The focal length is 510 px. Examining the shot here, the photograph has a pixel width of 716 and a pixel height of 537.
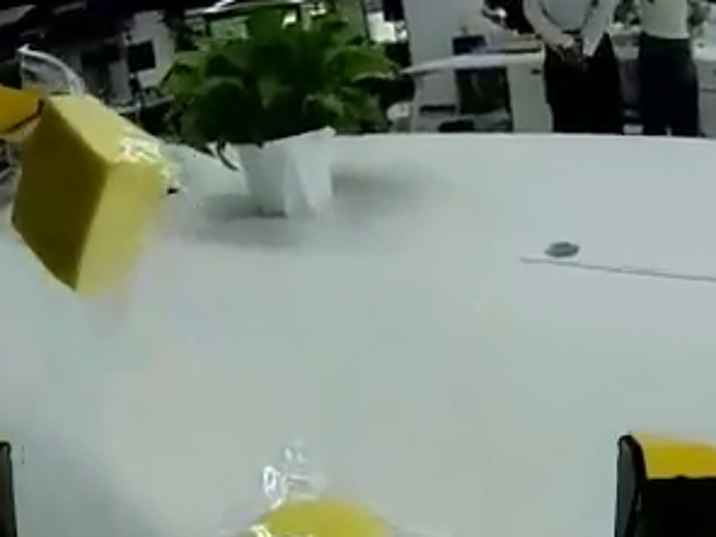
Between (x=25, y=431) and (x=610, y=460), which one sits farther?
(x=25, y=431)

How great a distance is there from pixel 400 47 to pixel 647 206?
5669 millimetres

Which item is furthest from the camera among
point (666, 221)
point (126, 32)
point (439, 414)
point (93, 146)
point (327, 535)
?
point (126, 32)

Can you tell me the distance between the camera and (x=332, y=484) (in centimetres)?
31.3

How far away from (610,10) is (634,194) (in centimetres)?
172.0

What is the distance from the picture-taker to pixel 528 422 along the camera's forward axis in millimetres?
333

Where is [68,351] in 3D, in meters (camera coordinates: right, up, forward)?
(-0.325, -0.102, 0.509)

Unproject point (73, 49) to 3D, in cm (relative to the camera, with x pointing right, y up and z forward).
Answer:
(-344.3, 262.8, 508.7)

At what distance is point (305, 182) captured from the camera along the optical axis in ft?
2.60

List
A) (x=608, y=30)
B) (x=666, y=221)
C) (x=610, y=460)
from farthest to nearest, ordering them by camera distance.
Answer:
(x=608, y=30) → (x=666, y=221) → (x=610, y=460)

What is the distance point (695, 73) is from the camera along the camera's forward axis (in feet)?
7.07

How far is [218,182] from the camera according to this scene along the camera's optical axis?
3.595ft

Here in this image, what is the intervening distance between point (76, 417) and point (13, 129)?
28.4cm

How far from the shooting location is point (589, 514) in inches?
9.94

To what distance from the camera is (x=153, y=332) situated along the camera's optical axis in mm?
528

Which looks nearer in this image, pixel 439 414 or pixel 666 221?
pixel 439 414

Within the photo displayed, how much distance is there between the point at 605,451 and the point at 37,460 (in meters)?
0.43

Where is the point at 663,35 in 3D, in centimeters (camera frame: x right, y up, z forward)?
(161.0, 114.5, 208.0)

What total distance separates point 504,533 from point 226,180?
3.243 feet

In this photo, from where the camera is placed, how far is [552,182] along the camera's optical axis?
2.468 ft

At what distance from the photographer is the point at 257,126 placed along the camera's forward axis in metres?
0.74

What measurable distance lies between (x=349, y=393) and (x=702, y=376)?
0.28m

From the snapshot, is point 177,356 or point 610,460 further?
point 177,356
